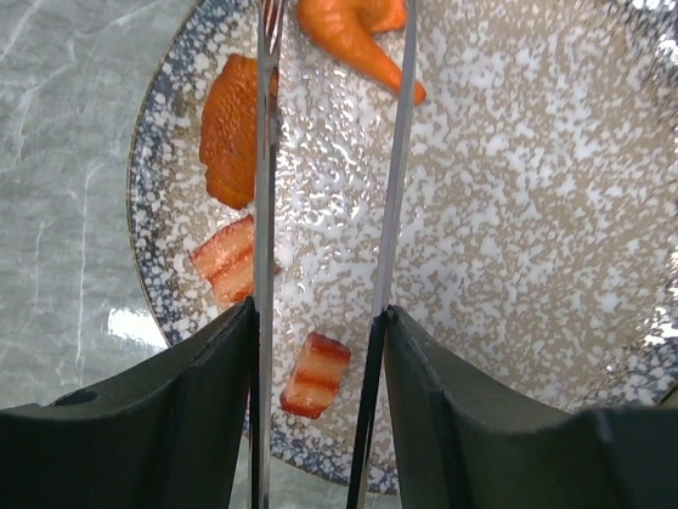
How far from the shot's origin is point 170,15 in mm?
228

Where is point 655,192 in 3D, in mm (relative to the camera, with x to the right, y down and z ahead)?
(149, -29, 222)

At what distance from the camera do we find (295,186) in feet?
0.731

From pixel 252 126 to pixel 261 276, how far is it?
0.066m

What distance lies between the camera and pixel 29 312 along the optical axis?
0.769 feet

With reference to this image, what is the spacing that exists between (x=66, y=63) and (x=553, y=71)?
0.233m

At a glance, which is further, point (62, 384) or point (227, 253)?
point (62, 384)

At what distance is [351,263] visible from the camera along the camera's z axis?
0.224 meters

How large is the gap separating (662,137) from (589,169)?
3.6 centimetres

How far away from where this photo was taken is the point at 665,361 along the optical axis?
21.7 cm

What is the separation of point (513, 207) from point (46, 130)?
0.228 metres

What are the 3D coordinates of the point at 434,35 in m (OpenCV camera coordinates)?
(0.044, -0.101, 0.220)

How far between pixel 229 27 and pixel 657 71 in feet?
0.646

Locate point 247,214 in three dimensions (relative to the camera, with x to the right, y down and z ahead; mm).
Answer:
(-43, -19, 222)

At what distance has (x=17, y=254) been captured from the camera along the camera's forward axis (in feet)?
0.765

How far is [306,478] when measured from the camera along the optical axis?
238 mm

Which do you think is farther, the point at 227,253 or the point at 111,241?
the point at 111,241

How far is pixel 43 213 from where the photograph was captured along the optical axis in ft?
0.762

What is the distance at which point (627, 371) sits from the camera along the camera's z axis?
221mm

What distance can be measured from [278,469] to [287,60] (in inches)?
7.84
